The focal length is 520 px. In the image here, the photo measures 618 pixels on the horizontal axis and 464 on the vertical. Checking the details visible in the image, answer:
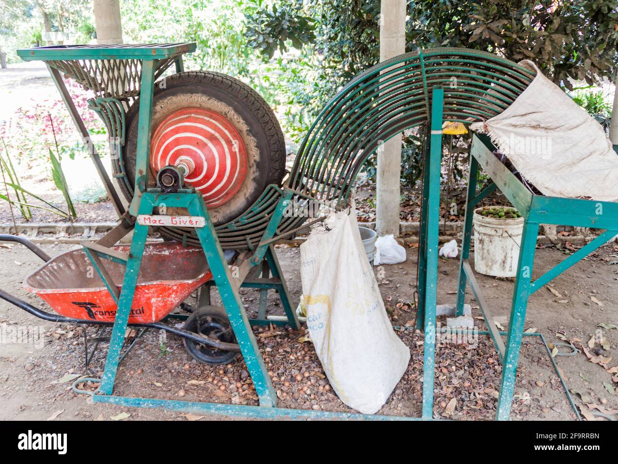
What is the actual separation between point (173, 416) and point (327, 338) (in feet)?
3.36

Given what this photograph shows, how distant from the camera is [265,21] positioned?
17.3 ft

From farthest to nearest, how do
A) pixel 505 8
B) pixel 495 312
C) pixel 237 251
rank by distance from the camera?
pixel 505 8 > pixel 495 312 > pixel 237 251

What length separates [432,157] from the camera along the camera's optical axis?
288 cm

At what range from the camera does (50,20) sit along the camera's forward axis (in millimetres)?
13411

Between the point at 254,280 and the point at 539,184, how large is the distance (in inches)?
78.3

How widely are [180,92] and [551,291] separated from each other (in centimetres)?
346

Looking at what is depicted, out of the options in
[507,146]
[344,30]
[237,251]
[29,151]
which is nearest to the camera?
[507,146]

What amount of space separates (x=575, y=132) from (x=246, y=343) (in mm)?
2108

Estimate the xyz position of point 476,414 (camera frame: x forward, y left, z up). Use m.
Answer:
(3.00, -0.97, -1.06)

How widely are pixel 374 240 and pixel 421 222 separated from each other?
776mm

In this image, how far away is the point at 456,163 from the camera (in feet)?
21.6

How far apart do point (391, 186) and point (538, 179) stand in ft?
8.35

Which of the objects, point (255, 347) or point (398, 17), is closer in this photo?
point (255, 347)

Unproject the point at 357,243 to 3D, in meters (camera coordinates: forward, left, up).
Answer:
(3.19, -0.30, -0.07)

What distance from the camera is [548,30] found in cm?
485

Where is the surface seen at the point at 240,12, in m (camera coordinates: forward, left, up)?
(7.60, 1.01, 3.21)

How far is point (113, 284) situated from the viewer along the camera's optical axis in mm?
3097

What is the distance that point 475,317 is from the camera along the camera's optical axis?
13.3ft

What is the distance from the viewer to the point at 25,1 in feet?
43.7

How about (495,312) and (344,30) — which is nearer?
(495,312)

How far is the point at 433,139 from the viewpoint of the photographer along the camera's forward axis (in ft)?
9.16

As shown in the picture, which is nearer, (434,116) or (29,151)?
(434,116)
